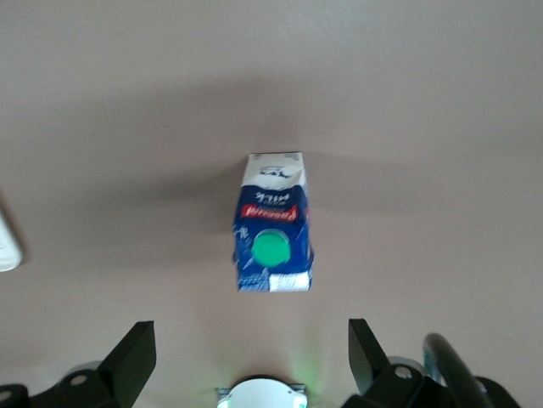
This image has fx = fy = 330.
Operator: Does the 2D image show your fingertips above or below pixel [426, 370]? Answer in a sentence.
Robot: The fingertips appear above pixel [426, 370] in the 2D image.
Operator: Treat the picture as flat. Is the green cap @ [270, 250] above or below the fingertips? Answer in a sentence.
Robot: In the picture, the green cap @ [270, 250] is above the fingertips.
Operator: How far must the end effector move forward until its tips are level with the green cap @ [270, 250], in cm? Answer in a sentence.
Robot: In the pointing direction, the distance still to close between the jaws and the green cap @ [270, 250] is 13.7 centimetres.
